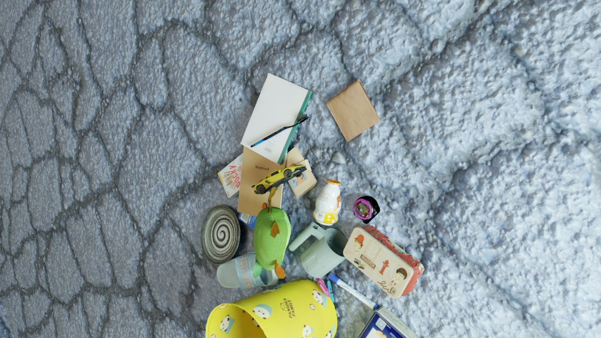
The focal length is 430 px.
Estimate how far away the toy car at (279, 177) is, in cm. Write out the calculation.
Opposite edges: (253, 191), (305, 166)
Real span ~ 14.6 cm
Span in pixels = sqrt((305 - 253)**2 + (191 - 166)**2) = 58 px
Distance = focal length * real span / span in pixels = 430 * 14.6 / 58 = 108.2 cm
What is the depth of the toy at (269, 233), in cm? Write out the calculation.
Opposite edges: (274, 187), (270, 270)
Real span ~ 20.8 cm
Span in pixels = sqrt((274 - 270)**2 + (270 - 187)**2) = 83 px
Distance = focal length * real span / span in pixels = 430 * 20.8 / 83 = 107.8 cm
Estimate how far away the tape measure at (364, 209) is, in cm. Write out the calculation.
Opposite edges: (356, 217), (374, 199)
Real span ~ 6.0 cm
Span in pixels = sqrt((374 - 356)**2 + (217 - 199)**2) = 25 px
Distance = focal length * real span / span in pixels = 430 * 6.0 / 25 = 103.2 cm
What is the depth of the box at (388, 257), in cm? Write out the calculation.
Opposite edges: (349, 236), (415, 285)
Real span ~ 18.5 cm
Span in pixels = sqrt((415 - 349)**2 + (285 - 236)**2) = 82 px
Distance = focal length * real span / span in pixels = 430 * 18.5 / 82 = 97.0 cm
